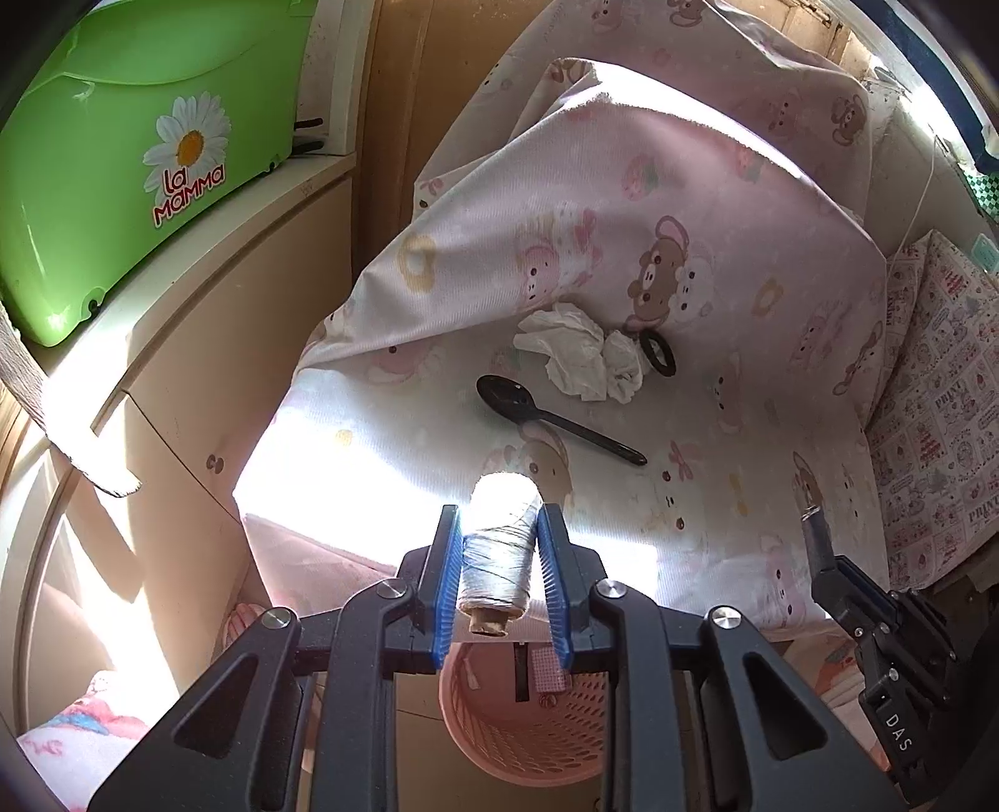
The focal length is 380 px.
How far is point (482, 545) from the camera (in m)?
0.112
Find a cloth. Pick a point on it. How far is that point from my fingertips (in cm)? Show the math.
Where the fingertips would meet: pixel (496, 516), depth ≈ 13.1 cm
Cloth: pixel (591, 368), depth ≈ 25.8 cm
Ahead = object depth − fingertip depth = 25.8 − 13.1 = 12.7 cm
Right of the fingertips ≈ 6.5 cm
Down from the fingertips ≈ -6.9 cm
Straight-line distance = √(ahead² + right² + down²) = √(12.7² + 6.5² + (-6.9)²) = 15.8 cm
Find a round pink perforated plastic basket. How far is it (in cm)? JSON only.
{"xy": [546, 739], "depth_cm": 36.8}
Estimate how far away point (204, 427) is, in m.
0.316
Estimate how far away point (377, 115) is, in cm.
50.1
